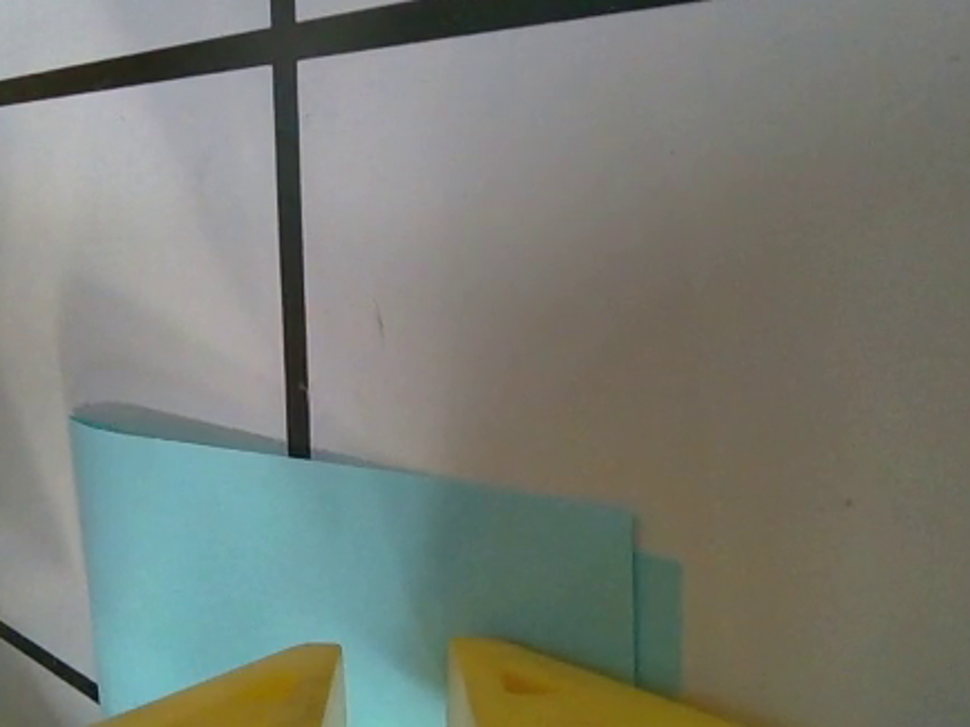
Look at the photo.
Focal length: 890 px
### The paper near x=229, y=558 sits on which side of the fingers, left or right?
left

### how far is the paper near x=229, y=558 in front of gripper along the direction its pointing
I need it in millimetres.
about 27 millimetres

